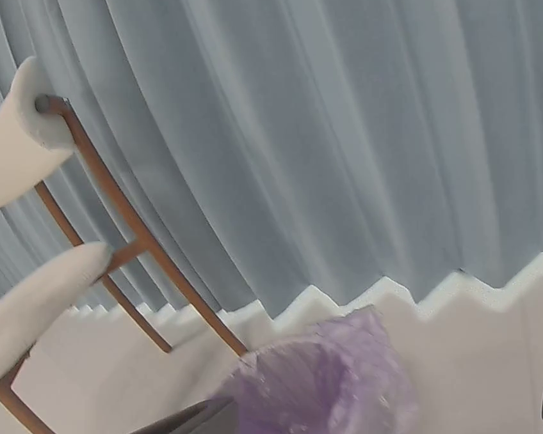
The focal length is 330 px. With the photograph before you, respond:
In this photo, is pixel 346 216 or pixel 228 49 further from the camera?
pixel 346 216

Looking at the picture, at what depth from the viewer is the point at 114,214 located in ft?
3.366

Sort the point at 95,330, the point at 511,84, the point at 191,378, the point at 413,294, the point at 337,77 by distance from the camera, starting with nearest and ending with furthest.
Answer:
1. the point at 511,84
2. the point at 337,77
3. the point at 413,294
4. the point at 191,378
5. the point at 95,330

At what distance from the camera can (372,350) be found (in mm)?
334

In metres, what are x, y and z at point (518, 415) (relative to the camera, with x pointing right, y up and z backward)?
(0.359, -0.317, -0.363)

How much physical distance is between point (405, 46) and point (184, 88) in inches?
17.84

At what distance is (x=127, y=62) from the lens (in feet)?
2.422

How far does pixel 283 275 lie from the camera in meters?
0.863

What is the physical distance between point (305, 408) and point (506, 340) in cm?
39.7

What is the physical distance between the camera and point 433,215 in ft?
2.035

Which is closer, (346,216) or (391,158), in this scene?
(391,158)

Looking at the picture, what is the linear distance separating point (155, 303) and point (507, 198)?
3.838 ft

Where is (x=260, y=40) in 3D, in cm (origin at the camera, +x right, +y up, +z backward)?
(-3.5, 32.3, -59.7)

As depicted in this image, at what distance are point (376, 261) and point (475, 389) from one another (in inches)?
14.99

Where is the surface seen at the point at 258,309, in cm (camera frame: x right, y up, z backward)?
(-4.5, -26.5, -97.1)

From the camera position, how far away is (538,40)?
1.159 ft

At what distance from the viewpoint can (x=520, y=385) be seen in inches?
15.82

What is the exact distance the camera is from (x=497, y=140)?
44.0cm

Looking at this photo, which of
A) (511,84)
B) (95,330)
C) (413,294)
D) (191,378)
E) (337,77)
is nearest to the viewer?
(511,84)

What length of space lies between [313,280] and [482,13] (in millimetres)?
718

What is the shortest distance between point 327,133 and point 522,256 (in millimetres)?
485

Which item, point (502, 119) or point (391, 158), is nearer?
point (502, 119)

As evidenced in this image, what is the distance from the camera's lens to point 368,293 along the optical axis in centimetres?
79.1
